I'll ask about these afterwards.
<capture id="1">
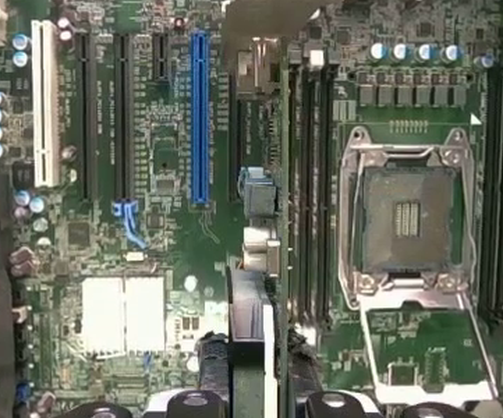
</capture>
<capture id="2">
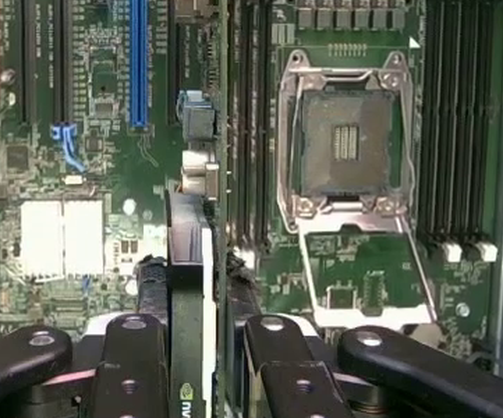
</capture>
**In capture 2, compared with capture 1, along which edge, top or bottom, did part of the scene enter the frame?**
bottom

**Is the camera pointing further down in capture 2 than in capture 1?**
yes

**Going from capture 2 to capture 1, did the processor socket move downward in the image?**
yes

